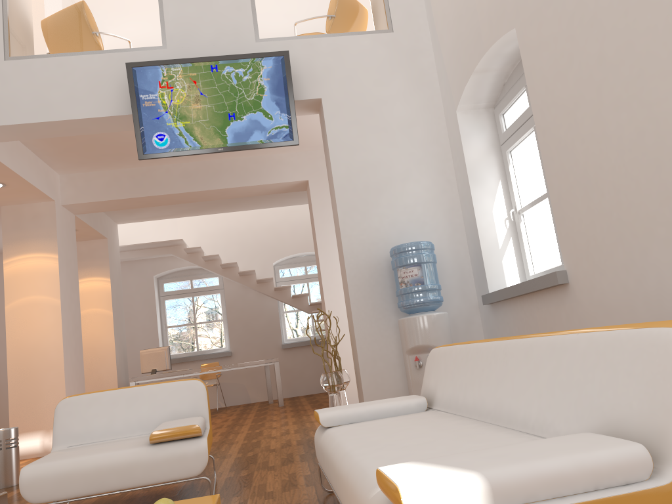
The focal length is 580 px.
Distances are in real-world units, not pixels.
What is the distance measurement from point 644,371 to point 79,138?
251 inches

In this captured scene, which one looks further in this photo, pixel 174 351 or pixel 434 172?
pixel 174 351

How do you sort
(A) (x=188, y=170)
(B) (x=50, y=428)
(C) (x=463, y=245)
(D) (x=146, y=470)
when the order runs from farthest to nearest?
(A) (x=188, y=170), (B) (x=50, y=428), (C) (x=463, y=245), (D) (x=146, y=470)

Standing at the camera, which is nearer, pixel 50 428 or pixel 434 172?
pixel 434 172

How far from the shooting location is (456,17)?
15.8 ft

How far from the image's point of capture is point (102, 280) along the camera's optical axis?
9204mm

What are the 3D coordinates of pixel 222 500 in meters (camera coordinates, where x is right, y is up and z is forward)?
(-0.61, -1.34, 3.14)

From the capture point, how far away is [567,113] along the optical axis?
3.31m

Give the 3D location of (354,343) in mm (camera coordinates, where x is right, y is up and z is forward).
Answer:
(157, -797, 5068)

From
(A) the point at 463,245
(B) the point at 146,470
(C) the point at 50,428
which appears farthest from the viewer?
(C) the point at 50,428

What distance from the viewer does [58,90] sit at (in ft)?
16.7

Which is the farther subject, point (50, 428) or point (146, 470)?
point (50, 428)

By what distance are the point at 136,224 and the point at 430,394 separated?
9.57 m

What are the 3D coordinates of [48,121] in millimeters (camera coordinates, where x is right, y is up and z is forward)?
(-2493, 1134, 5042)

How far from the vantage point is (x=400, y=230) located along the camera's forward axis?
5164 mm

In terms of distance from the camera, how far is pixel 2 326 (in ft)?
35.3

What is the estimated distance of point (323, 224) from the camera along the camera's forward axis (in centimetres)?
763

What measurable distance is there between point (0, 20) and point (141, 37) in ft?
4.00

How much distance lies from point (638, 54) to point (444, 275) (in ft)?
8.98

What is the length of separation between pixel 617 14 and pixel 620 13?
0.08ft

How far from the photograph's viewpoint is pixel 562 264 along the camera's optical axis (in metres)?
4.24

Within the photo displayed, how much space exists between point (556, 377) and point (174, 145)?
161 inches

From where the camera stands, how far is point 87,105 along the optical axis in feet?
16.7
